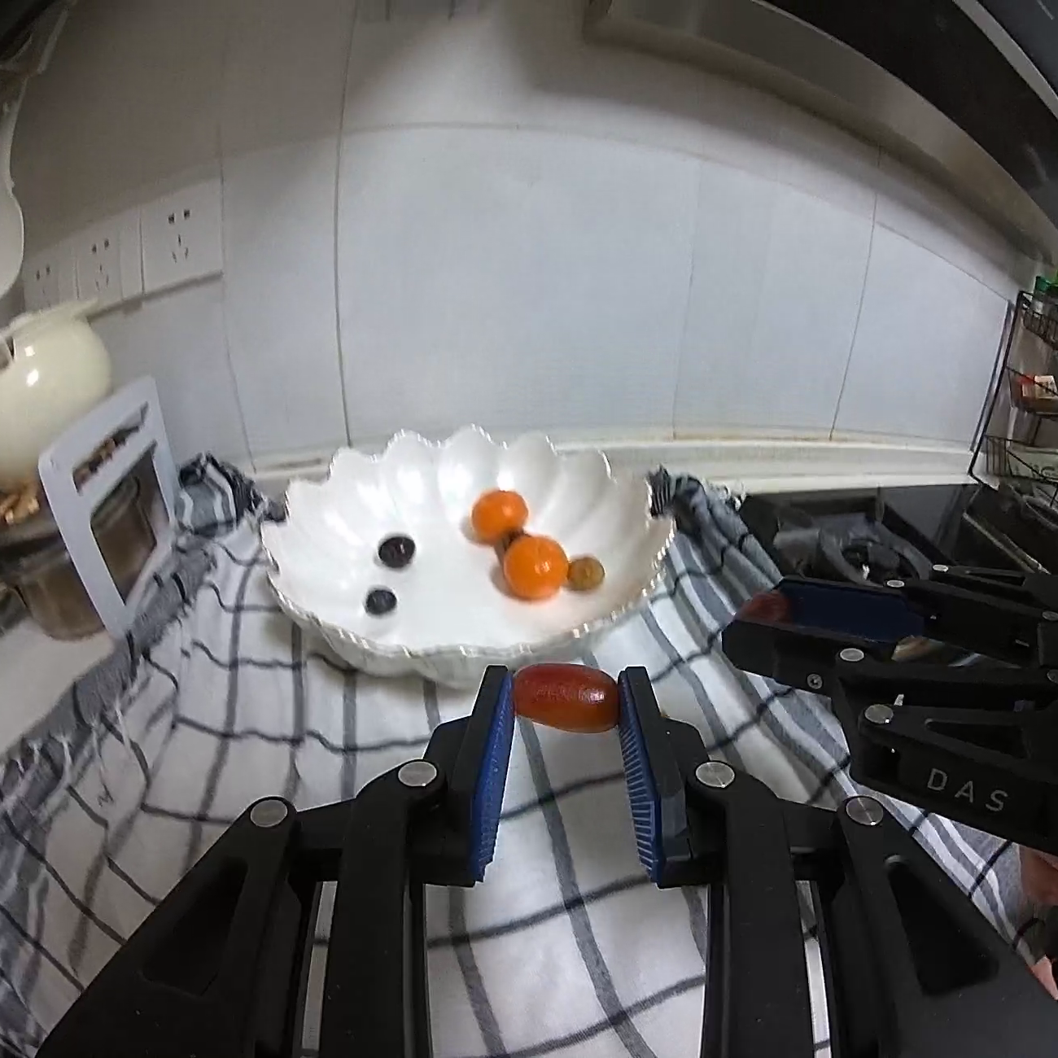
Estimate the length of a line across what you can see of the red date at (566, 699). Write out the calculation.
Physical size ≈ 1.8 cm
Edges: (566, 663), (566, 731)
Apparent size = 731 − 663 = 68 px
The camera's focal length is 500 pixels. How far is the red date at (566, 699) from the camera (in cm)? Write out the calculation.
Depth = focal length × physical size / apparent size = 500 × 1.8 / 68 = 13.2 cm
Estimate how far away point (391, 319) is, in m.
0.390
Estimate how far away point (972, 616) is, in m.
0.125
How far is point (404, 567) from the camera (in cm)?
37.4
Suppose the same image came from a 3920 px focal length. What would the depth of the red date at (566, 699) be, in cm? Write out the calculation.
Depth = focal length × physical size / apparent size = 3920 × 1.8 / 68 = 103.8 cm
